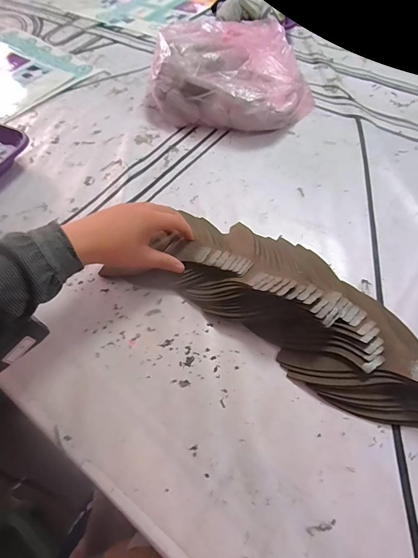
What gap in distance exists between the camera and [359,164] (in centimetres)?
58.2

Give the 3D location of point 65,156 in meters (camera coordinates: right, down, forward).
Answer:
(-0.267, -0.227, 0.639)

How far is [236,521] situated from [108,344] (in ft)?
0.758

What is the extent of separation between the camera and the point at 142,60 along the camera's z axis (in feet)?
2.829

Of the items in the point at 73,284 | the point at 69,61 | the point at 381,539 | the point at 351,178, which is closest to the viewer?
the point at 381,539

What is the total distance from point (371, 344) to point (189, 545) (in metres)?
0.260

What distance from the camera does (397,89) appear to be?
2.437 feet

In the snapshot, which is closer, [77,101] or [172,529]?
[172,529]

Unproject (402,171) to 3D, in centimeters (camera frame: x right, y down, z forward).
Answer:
(31.9, -17.6, 56.5)

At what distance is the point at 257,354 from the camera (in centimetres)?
40.3

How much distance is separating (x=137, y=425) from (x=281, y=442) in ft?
0.495

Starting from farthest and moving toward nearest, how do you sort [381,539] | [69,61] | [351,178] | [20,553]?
[20,553], [69,61], [351,178], [381,539]

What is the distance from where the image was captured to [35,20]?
1056mm

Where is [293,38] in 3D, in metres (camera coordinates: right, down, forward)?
(0.219, -0.622, 0.891)

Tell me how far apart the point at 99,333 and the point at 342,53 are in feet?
2.810

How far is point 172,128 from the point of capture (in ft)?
2.208

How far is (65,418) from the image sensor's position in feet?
1.230

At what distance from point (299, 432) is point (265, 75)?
1.929 feet

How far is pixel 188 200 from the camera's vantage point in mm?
555

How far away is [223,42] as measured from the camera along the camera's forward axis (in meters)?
0.701

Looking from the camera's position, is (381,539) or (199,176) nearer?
(381,539)

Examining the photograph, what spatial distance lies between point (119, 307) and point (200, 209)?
20.2cm

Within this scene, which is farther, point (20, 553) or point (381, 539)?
point (20, 553)
